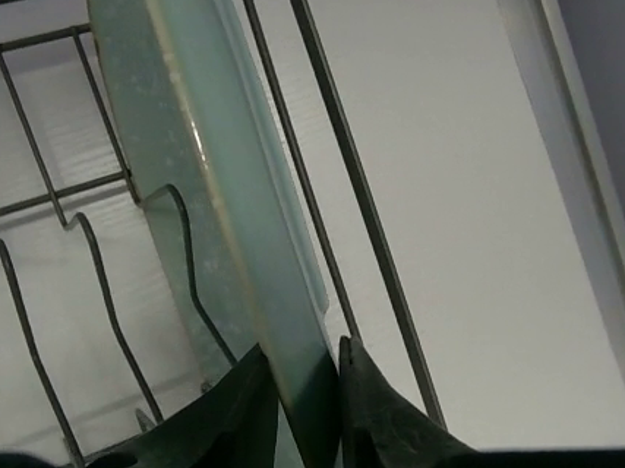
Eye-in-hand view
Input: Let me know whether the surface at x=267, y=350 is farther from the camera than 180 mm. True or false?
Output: false
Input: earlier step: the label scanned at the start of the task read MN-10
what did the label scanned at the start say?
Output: it said MN-10
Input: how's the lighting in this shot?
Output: fairly dim
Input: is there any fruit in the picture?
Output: no, none visible
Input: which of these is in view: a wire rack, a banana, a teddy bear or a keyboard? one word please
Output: rack
